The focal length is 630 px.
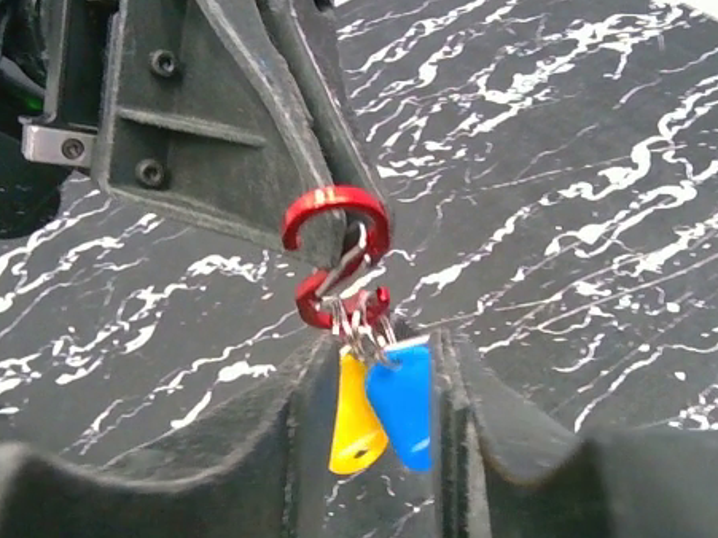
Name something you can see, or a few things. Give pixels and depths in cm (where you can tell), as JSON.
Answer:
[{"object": "yellow-headed key", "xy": [355, 424]}, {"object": "red keyring", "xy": [336, 225]}, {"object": "blue-headed key", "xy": [401, 400], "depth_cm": 16.6}]

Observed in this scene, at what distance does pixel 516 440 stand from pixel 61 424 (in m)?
0.450

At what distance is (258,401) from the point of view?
9.7 centimetres

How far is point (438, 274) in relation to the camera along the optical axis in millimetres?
449

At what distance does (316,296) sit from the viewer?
0.148 metres

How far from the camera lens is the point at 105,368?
476 millimetres

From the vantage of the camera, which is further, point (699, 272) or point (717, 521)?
point (699, 272)

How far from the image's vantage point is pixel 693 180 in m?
0.440

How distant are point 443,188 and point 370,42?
229mm

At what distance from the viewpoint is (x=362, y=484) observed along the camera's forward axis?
37.3cm

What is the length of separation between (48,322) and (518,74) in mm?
450

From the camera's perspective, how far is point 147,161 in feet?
0.580

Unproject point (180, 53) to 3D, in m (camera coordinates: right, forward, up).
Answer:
(-0.048, 0.175, 0.059)

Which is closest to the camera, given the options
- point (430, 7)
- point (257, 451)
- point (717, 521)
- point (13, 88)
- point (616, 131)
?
point (717, 521)

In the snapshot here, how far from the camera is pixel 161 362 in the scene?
46.6cm

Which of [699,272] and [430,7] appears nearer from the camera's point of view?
[699,272]

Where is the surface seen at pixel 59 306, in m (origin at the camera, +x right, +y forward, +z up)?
(-0.241, 0.528, -0.030)

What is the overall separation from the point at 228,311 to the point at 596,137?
31.9 cm
